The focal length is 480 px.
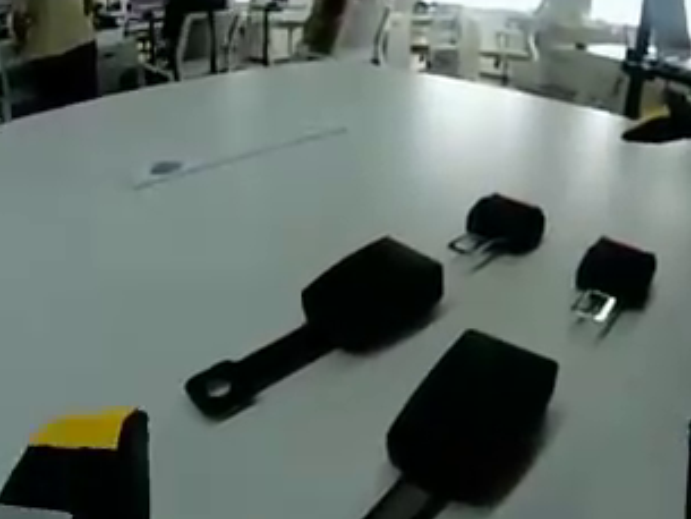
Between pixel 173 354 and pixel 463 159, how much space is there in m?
0.385

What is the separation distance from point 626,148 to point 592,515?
21.84 inches

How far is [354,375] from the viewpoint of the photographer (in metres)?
0.248

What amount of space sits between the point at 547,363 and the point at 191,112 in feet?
2.210

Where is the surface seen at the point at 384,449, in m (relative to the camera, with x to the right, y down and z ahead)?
(0.015, 0.086, 0.206)

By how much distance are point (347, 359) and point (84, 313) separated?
0.568 feet

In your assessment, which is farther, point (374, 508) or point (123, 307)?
point (123, 307)

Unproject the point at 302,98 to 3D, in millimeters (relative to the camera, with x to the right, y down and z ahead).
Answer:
(-77, -268, 780)

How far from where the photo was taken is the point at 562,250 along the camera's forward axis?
0.343 meters

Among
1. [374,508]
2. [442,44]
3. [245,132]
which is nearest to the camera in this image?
[374,508]

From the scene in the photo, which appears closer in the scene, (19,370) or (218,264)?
(19,370)

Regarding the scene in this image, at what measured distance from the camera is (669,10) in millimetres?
888

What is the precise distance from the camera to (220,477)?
19.3cm

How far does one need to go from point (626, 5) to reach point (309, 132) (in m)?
3.694

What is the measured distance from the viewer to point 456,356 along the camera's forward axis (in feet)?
0.693

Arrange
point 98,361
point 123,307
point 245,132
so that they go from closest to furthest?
point 98,361, point 123,307, point 245,132

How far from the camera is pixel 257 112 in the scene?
70.9cm

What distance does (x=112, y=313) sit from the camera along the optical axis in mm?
285

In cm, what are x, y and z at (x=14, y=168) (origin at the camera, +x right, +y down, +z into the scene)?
(-41.8, -9.2, 49.2)

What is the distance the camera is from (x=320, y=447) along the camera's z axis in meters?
0.208

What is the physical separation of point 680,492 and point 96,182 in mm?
545

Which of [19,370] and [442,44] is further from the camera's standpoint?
[442,44]

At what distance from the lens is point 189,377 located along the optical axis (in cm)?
24.5
